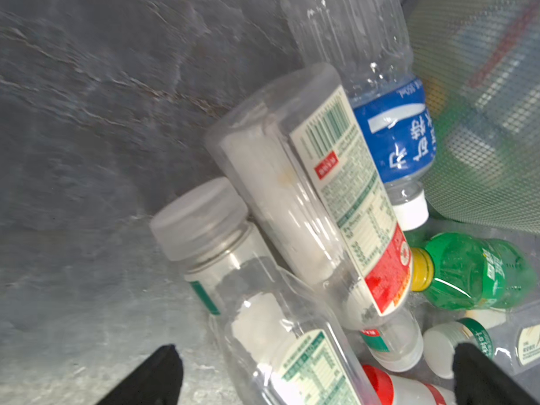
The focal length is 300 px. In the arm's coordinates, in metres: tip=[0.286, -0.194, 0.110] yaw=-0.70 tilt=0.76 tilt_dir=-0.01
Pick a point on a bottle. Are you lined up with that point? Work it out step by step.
Bottle: pixel (292, 364)
Spot straight below the gripper: (258, 323)
Gap right in the picture ~ 0.016 m
Gap up in the picture ~ -0.021 m
Picture right, in the arm's axes = (cos(yaw), sin(yaw)) = (cos(-0.70), sin(-0.70)) = (0.765, -0.644)
Picture up, in the arm's axes = (-sin(yaw), cos(yaw)) = (0.644, 0.765)
Move = gap right * picture right + gap up * picture up = 0.016 * (0.765, -0.644) + (-0.021) * (0.644, 0.765) = (-0.001, -0.026) m
Goal = tip + move = (0.286, -0.194) + (-0.001, -0.026) = (0.285, -0.220) m
Distance to move = sqrt((-0.001)**2 + (-0.026)**2) = 0.026 m
Lined up (within 0.02 m)? 0.026 >= 0.02, so no
